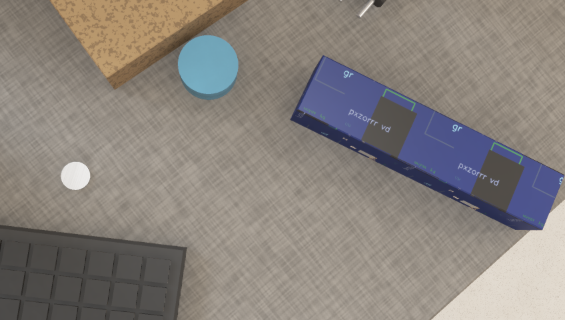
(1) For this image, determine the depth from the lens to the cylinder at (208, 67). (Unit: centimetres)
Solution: 44.2cm
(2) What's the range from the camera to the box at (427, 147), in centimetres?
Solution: 43.2cm
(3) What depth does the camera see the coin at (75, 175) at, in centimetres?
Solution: 44.3cm
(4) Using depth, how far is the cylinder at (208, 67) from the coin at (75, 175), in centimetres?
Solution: 12.2cm
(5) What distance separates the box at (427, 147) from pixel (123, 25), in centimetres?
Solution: 22.5cm
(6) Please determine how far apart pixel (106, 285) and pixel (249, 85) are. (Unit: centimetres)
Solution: 17.5cm
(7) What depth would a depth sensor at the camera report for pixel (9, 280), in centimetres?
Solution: 41.6cm
